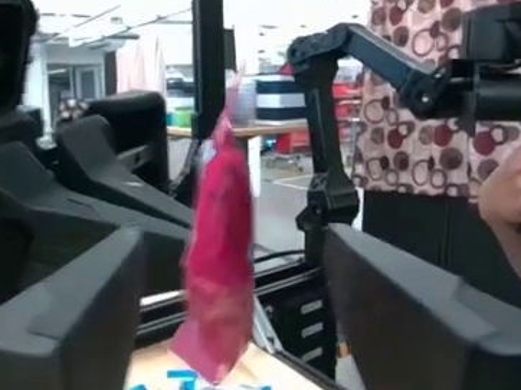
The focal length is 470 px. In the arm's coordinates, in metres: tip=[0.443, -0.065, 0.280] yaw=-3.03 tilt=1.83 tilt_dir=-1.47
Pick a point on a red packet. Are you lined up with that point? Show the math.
Red packet: pixel (210, 341)
Where the gripper would land if lowered vertically: (240, 311)
Gap right in the image ≈ -0.007 m
Gap up in the image ≈ -0.002 m
Image right, in the arm's axes = (cos(yaw), sin(yaw)) = (cos(-3.03), sin(-3.03)) = (-0.994, -0.111)
Image up, in the arm's axes = (-sin(yaw), cos(yaw)) = (0.111, -0.994)
Move = gap right × image right + gap up × image up = -0.007 × (-0.994, -0.111) + (-0.002) × (0.111, -0.994) = (0.007, 0.003) m
New position = tip + move = (0.443, -0.065) + (0.007, 0.003) = (0.450, -0.062) m
Distance to move = √(0.007² + 0.003²) = 0.008 m
Lined up (within 0.02 m)? 0.008 < 0.02, so yes
